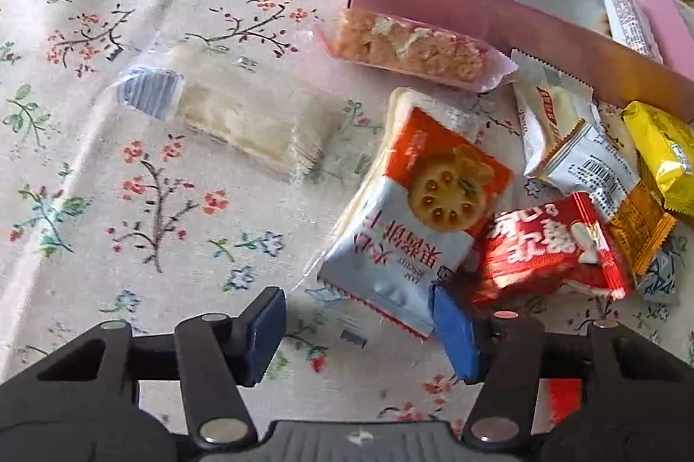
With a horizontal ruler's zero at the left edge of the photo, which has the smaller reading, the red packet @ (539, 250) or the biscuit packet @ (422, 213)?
the biscuit packet

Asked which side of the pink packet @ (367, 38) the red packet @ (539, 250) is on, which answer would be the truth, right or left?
right

